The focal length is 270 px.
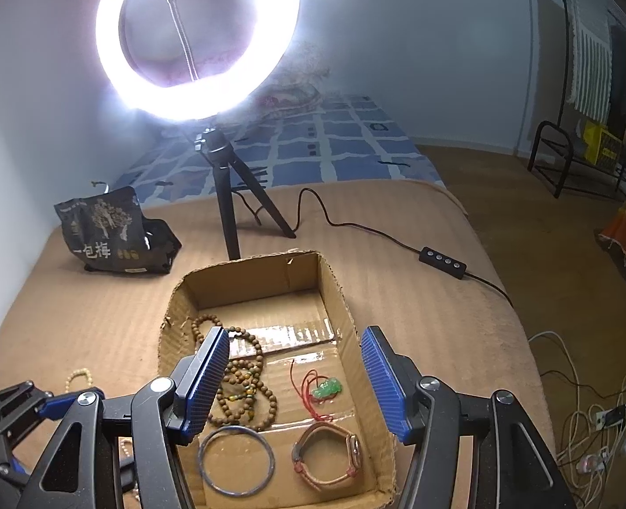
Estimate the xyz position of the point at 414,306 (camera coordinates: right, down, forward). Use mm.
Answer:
(120, 60, 299)

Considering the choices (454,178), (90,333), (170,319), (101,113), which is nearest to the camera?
(170,319)

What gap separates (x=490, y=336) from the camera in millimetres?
258

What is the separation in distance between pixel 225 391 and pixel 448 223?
1.326 feet

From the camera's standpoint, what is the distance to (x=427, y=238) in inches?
15.23

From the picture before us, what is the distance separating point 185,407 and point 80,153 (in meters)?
0.902

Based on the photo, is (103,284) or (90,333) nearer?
(90,333)

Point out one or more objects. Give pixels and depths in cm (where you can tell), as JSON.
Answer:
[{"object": "red-strap watch", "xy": [328, 457], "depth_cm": 18.3}, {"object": "shallow cardboard box", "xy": [335, 285], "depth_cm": 25.6}, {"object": "black tripod", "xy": [225, 197], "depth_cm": 31.3}, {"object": "blue bangle", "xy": [236, 459]}, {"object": "cream bead bracelet", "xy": [79, 373]}, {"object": "floor", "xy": [528, 261], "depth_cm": 73.6}]

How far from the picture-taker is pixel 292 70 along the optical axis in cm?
80.2

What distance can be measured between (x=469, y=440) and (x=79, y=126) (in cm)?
109.0

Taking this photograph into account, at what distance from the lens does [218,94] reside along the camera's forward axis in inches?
9.13

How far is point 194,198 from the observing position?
54.3 centimetres

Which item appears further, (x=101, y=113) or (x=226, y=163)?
(x=101, y=113)

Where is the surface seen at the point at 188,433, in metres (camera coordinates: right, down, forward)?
(-0.034, 0.051, 0.059)

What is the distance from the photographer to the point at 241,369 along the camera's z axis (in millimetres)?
248

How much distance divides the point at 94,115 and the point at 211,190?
0.578 meters

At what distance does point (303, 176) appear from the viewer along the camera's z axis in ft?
1.867

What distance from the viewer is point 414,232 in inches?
15.66
